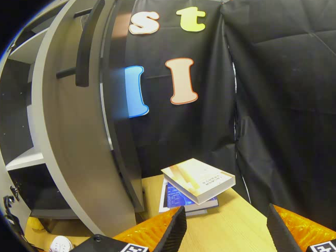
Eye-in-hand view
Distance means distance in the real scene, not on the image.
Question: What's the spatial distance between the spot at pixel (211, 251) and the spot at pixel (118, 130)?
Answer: 42.5cm.

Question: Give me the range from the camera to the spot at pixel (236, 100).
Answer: 91.4cm.

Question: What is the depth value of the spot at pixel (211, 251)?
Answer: 30.5cm.

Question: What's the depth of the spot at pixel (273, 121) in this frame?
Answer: 63.9cm.

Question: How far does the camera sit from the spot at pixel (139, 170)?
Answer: 59.5cm.

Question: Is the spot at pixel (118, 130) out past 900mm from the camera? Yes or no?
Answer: No.

